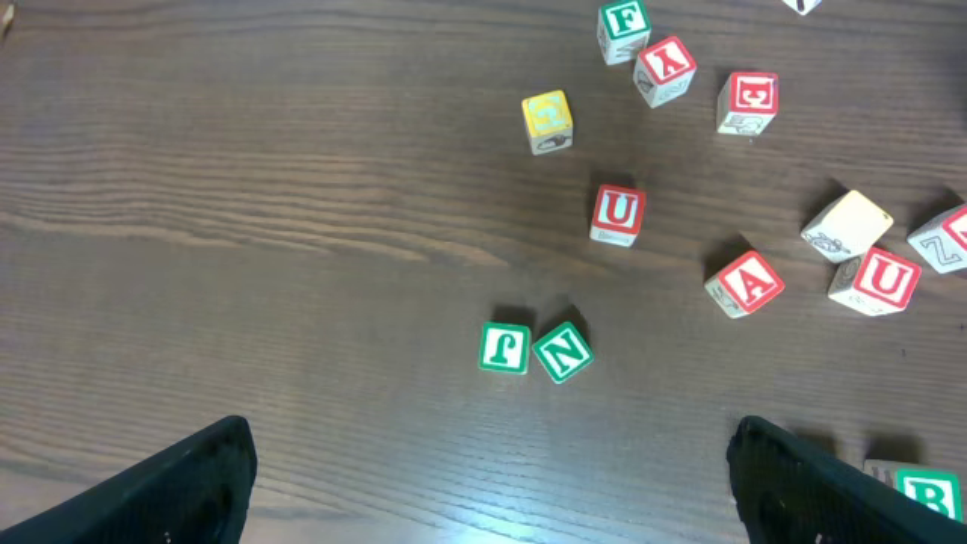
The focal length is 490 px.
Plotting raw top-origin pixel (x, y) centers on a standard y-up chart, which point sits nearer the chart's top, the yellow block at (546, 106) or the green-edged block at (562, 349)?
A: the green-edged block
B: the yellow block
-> A
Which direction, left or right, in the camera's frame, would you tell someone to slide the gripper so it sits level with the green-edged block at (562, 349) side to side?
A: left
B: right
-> B
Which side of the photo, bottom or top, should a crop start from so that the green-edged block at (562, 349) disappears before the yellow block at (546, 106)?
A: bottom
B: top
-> A
